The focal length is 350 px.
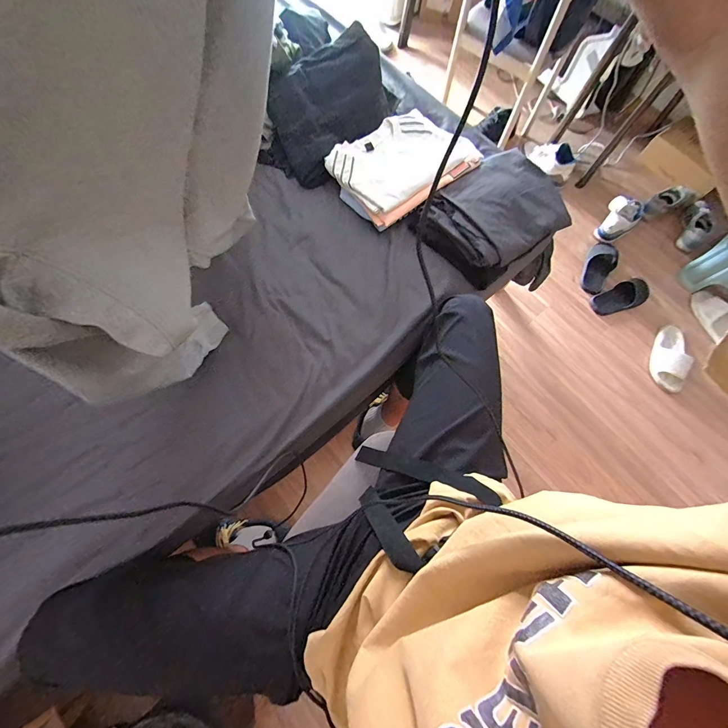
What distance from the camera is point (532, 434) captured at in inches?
47.20

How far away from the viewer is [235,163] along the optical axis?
19.21 inches

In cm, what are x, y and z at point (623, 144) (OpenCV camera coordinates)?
(120.1, -101.9, 161.2)

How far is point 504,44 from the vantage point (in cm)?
116.7

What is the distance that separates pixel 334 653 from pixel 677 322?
1.60m

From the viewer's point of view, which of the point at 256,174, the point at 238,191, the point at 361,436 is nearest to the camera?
the point at 238,191

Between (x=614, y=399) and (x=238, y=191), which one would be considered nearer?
(x=238, y=191)

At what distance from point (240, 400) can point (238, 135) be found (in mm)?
466

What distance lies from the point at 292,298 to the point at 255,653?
63.7cm

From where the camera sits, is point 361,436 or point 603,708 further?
point 361,436

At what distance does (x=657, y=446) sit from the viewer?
1.16 metres

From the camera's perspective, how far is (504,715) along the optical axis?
205 mm

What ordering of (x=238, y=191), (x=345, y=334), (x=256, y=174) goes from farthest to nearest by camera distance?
(x=256, y=174)
(x=345, y=334)
(x=238, y=191)

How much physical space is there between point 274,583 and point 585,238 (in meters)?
1.67

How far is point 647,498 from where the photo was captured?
1.13 meters

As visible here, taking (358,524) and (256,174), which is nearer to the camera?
(358,524)

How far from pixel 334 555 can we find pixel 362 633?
124 millimetres

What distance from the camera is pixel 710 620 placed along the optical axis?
0.534 ft

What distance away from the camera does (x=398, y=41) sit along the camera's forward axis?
186.5 cm

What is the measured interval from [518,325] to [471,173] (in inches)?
23.97

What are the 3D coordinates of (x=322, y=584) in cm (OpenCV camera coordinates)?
(-5.9, 31.5, 49.8)

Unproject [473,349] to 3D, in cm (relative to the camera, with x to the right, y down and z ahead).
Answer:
(20.8, -2.8, 66.1)

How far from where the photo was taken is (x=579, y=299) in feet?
4.43
